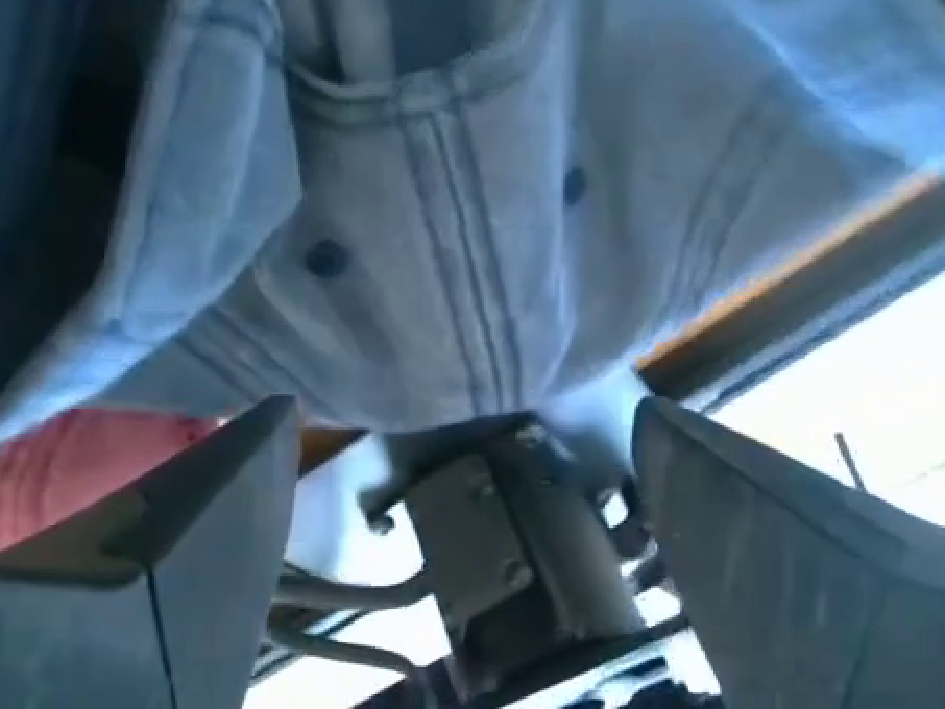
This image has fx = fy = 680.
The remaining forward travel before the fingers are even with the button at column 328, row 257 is 5 cm.
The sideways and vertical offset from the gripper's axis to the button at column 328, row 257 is 3 cm left and 2 cm up.
